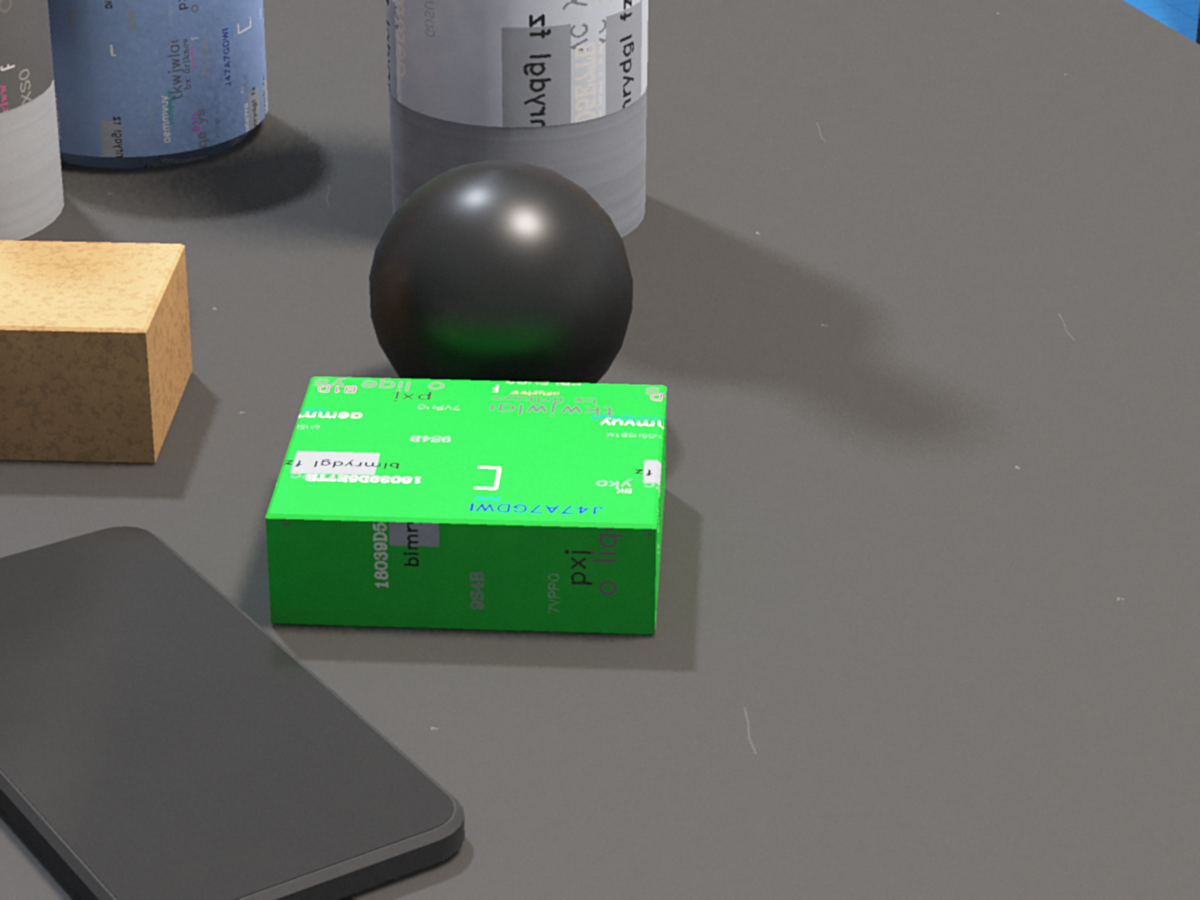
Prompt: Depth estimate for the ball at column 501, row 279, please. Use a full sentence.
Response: Seen from the camera, the ball at column 501, row 279 lies at a depth of 710 mm.

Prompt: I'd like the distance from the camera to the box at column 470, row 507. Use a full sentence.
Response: The estimated depth of the box at column 470, row 507 from the camera is 649 mm.

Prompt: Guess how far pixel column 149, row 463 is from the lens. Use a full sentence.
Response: The image puts pixel column 149, row 463 at a depth of 730 mm.

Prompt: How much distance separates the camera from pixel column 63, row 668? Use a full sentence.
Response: From the viewpoint of this photo, pixel column 63, row 668 is 625 mm away.

